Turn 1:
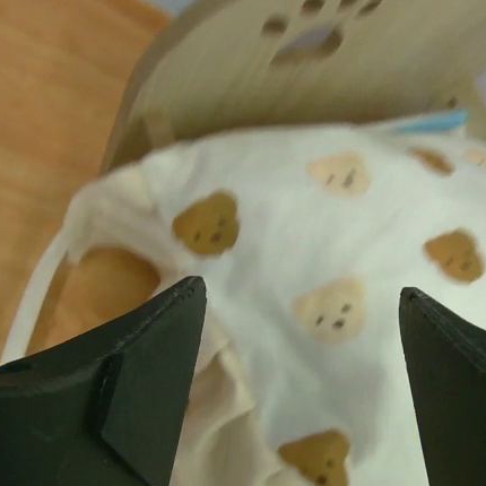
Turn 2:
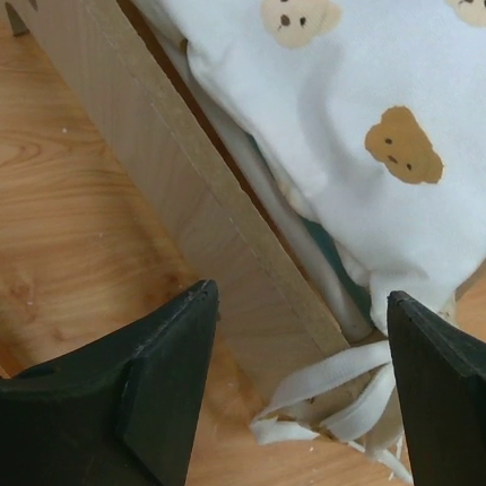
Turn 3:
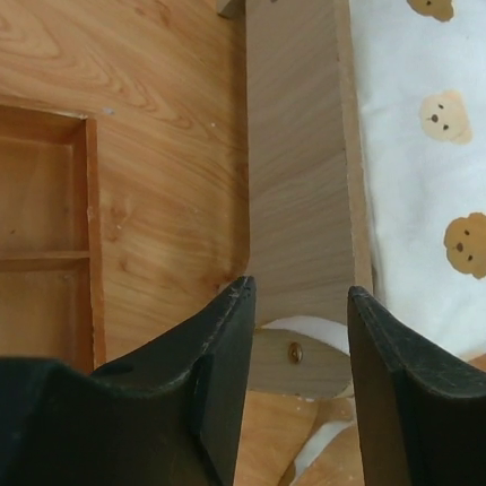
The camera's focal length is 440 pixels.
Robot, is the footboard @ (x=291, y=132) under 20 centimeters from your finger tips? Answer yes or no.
yes
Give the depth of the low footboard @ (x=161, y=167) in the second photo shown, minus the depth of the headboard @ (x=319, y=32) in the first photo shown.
-7.2 centimeters
